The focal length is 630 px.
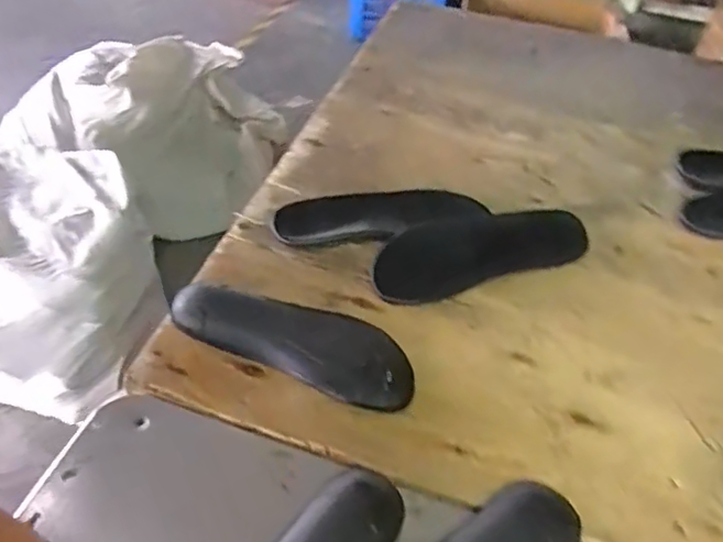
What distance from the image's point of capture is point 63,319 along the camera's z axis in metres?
1.250

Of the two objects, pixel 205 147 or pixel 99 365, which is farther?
pixel 205 147

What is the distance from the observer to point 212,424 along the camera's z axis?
606 millimetres

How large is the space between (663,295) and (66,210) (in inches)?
47.64

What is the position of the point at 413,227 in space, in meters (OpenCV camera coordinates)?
(0.062, -0.053, 0.766)

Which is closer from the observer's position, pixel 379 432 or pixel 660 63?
pixel 379 432

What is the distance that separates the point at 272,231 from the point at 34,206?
900 millimetres

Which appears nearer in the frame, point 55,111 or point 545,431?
point 545,431

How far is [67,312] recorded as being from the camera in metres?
1.253

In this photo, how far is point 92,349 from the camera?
1.290 m

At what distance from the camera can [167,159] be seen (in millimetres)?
1945

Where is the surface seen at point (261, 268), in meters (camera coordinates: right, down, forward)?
(-0.119, -0.002, 0.744)

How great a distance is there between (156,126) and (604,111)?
4.165 feet

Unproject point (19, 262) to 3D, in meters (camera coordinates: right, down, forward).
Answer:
(-0.703, -0.018, 1.278)

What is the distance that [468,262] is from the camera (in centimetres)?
73.6

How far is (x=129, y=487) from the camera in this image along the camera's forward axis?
56.6 cm

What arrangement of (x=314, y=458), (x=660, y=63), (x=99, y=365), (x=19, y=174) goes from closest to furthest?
(x=314, y=458) → (x=660, y=63) → (x=99, y=365) → (x=19, y=174)

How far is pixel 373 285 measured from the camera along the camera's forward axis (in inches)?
28.49

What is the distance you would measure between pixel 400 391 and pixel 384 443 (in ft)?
0.181

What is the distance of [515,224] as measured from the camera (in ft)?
2.479

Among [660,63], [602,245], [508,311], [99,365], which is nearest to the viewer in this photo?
[508,311]

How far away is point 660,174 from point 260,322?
62.1 cm

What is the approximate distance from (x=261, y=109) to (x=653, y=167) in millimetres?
1396
